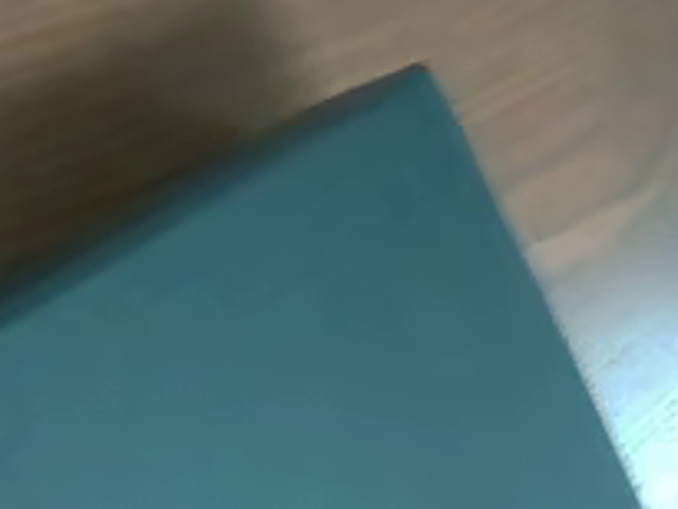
**Question:** point (520,391) or point (289,54) nearer to camera
Answer in a sentence.
**Answer:** Of point (520,391) and point (289,54), nearest the camera position is point (520,391).

**Question:** Camera distance of point (530,24) (mm)? A rough figure will do. Answer in a sentence.
**Answer:** From the viewpoint of this photo, point (530,24) is 489 millimetres away.

**Question:** which is deeper point (517,262) or point (104,375)
Answer in a sentence.
**Answer:** Measured from the camera, the farther of point (517,262) and point (104,375) is point (517,262).

**Question:** Kindly provide the distance between point (444,77) and point (517,262). Answer in mm. A rough figure will do. Answer in a sentence.
**Answer:** A string stretched from point (444,77) to point (517,262) would measure 149 millimetres.

**Question:** What's the as-the-crow-flies distance from point (289,54) to point (530,24) (mm)? A rough figure will do. Answer in a sentence.
**Answer:** A string stretched from point (289,54) to point (530,24) would measure 144 millimetres.

**Question:** Guess how far point (593,87) is from the lens. Answer in mm. A rough figure will do. Answer in a sentence.
**Answer:** Relative to the camera, point (593,87) sits at a depth of 514 millimetres.

**Question:** Report the depth value at point (444,77). Answer in mm. A rough figure will do. Answer in a sentence.
**Answer:** The camera sees point (444,77) at a depth of 446 millimetres.

**Question:** So how far is point (520,391) from point (593,87) (mm)? A rough figure will do. Answer in a sentence.
**Answer:** Measured point to point, point (520,391) and point (593,87) are 245 millimetres apart.

